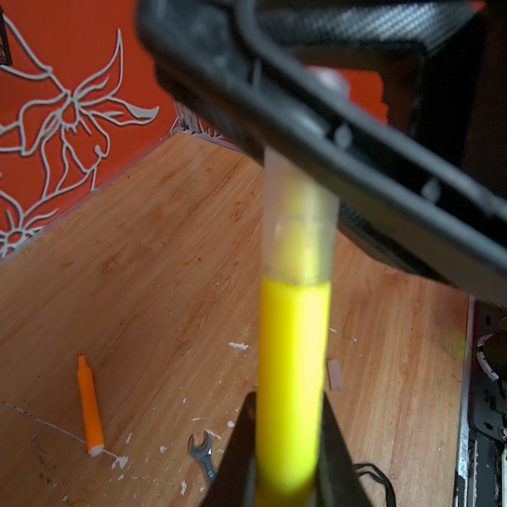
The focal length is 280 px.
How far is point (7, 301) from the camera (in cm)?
43.1
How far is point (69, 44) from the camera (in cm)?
48.3
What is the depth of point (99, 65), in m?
0.535
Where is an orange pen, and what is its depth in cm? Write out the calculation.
Pixel: (93, 428)
Endpoints: (82, 354), (97, 455)
Apparent size = sqrt((97 - 82)^2 + (455 - 354)^2) = 102 px
Real size: about 11.8 cm
Depth = focal length * real size / apparent size = 280 * 11.8 / 102 = 32.4 cm
